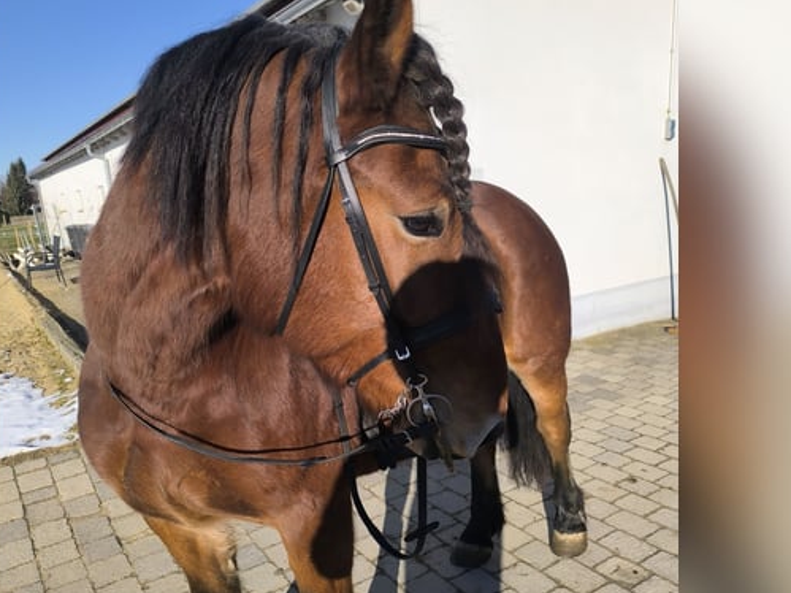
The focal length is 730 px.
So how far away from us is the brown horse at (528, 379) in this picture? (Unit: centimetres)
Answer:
276 centimetres
